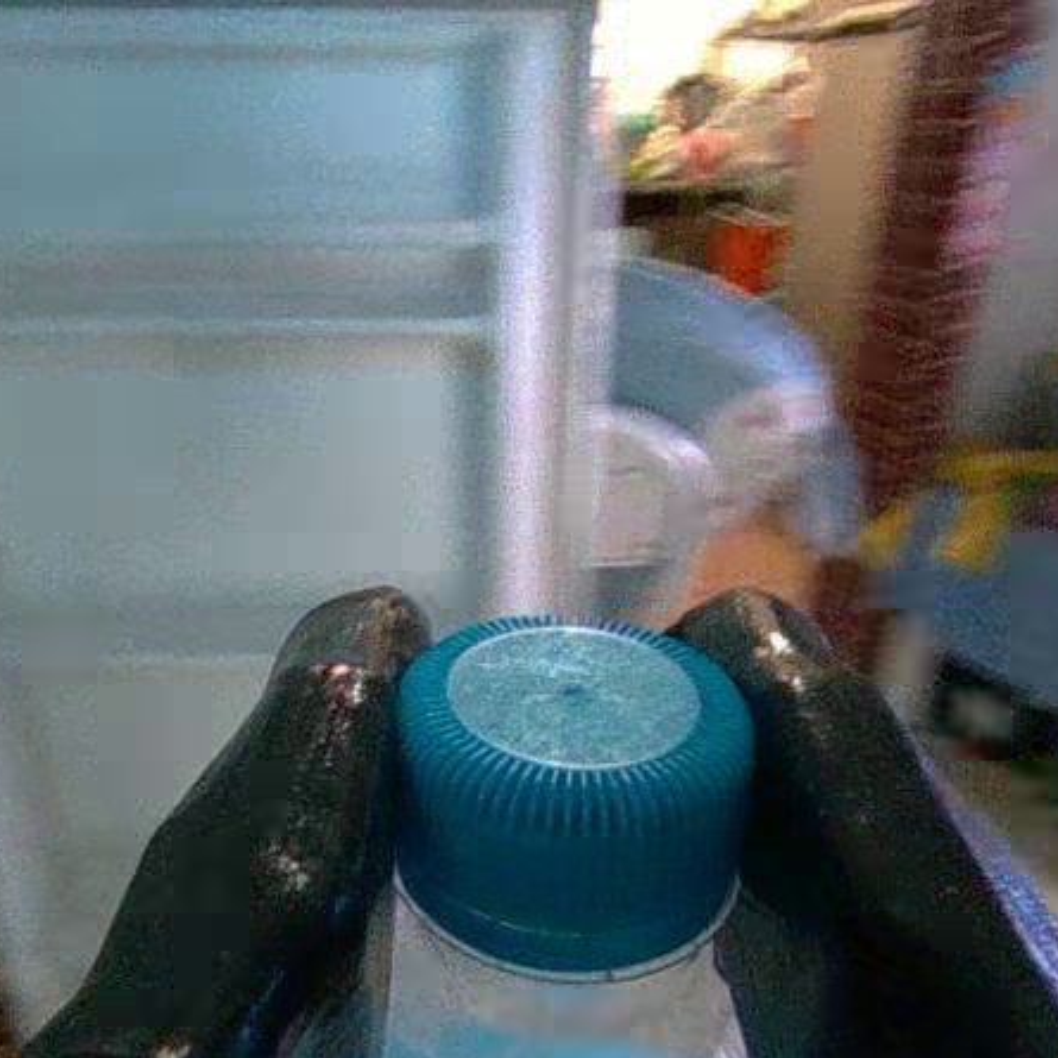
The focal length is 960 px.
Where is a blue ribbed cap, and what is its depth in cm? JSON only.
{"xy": [576, 759], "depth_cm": 7.1}
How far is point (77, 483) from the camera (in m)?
0.584
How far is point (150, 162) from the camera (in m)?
0.505
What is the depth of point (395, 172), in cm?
51.4
